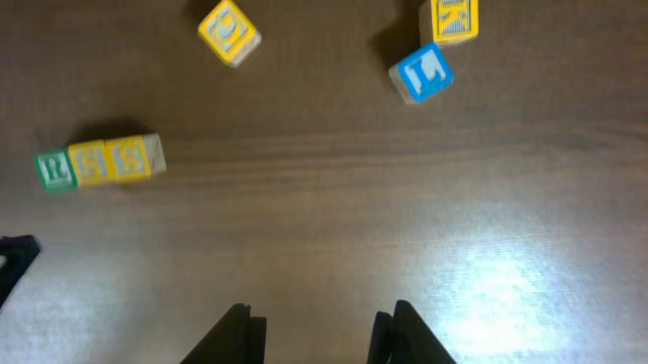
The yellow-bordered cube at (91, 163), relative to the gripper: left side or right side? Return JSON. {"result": "left"}
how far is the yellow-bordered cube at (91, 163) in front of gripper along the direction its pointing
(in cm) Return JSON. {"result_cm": 18.6}
